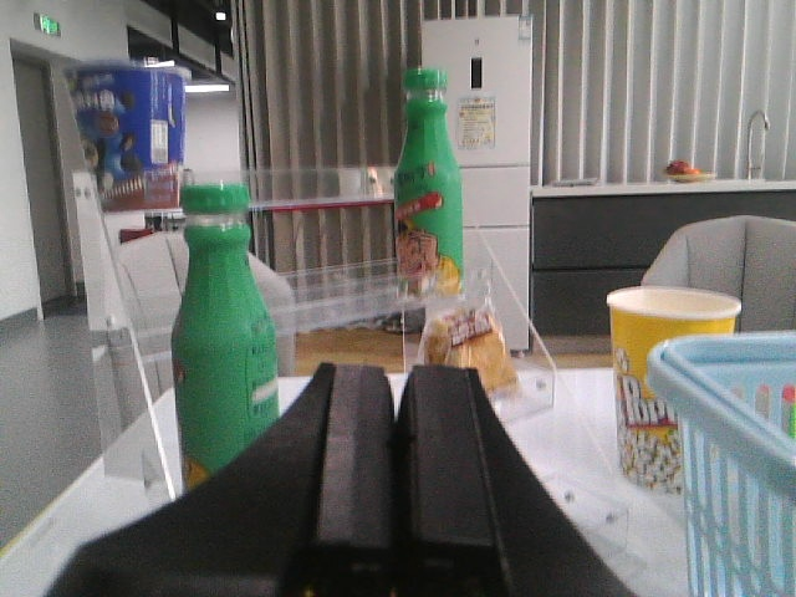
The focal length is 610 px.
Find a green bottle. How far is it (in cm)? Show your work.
Pixel: (222, 335)
Endpoints: (172, 338), (274, 331)
Size in the image = √((274 − 172)² + (338 − 331)²) = 102 px
Physical size ≈ 6.2 cm
Distance from the camera = focal length × physical size ÷ size in the image = 610 × 6.2 ÷ 102 = 37.1 cm
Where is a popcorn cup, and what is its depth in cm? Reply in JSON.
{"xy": [648, 314], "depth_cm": 56.8}
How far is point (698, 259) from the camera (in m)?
1.66
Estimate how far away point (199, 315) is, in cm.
37.6
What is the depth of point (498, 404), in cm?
52.7
